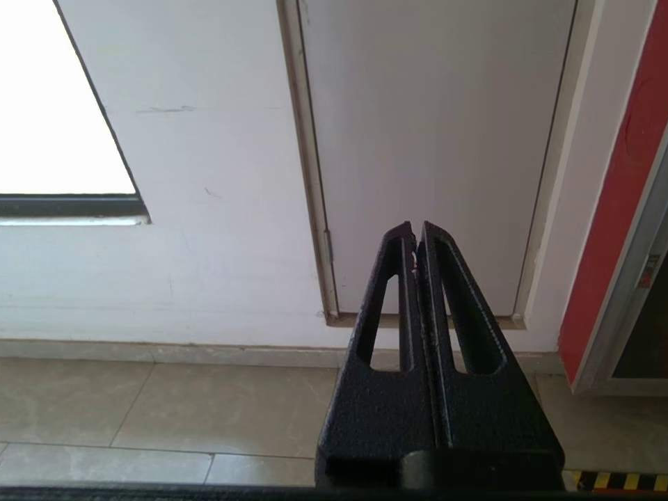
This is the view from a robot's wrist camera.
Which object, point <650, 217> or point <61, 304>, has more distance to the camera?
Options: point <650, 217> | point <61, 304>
point <61, 304>
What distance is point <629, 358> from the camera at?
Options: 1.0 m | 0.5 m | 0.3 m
1.0 m
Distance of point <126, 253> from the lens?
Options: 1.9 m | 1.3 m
1.3 m
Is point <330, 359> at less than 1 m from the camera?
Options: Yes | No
No
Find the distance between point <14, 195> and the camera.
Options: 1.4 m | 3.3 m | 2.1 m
1.4 m
